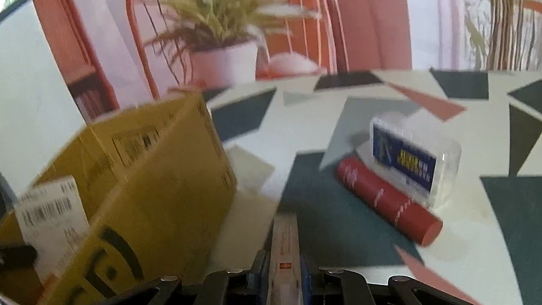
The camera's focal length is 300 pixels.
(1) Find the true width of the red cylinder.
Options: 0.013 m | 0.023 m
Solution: 0.023 m
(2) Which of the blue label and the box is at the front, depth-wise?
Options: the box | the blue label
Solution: the box
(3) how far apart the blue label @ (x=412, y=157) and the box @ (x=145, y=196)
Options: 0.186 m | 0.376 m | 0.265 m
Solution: 0.186 m
